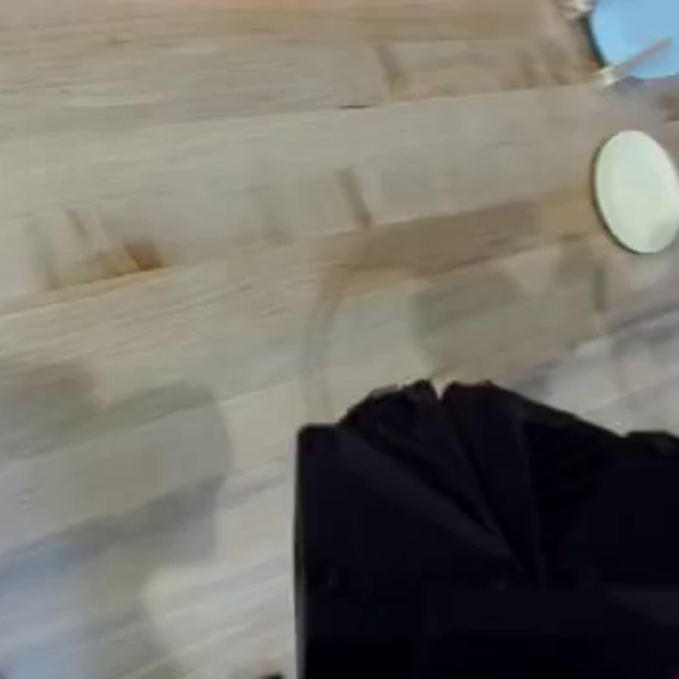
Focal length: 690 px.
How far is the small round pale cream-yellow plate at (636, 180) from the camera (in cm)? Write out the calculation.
Physical size ≈ 11.1 cm
Edges: (619, 135), (657, 250)
Size in pixels = √((657 − 619)² + (250 − 135)²) = 121 px
Depth = focal length × physical size ÷ size in pixels = 690 × 11.1 ÷ 121 = 63.3 cm
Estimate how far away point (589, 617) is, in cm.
10.6
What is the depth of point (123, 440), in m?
0.41
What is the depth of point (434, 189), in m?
0.54
